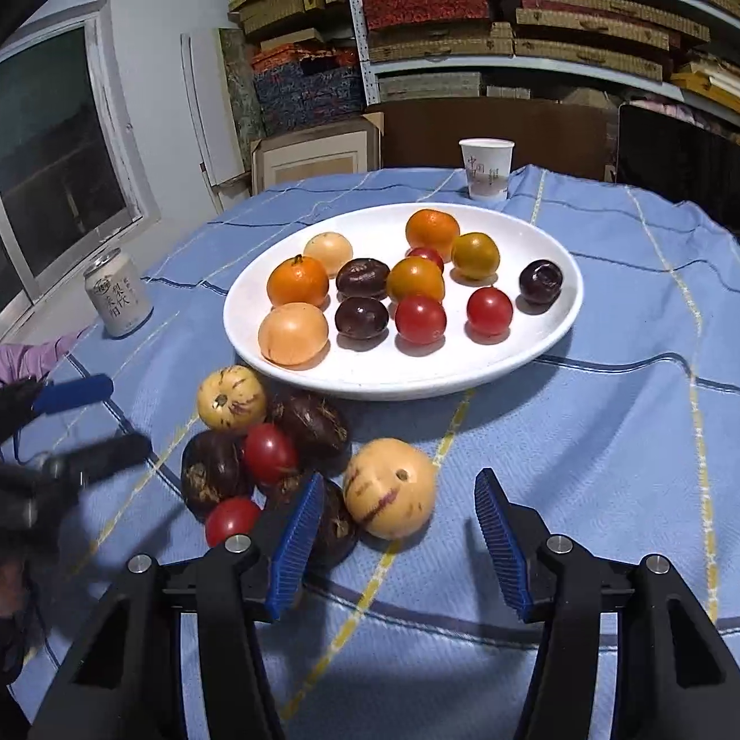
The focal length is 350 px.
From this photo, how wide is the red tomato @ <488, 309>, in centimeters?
2.7 centimeters
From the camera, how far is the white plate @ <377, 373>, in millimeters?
201 millimeters
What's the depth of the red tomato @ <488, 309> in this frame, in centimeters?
19.7 centimeters
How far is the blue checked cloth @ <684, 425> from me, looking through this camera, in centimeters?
15.5 centimeters
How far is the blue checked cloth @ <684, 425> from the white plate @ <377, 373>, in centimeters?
18.8 centimeters
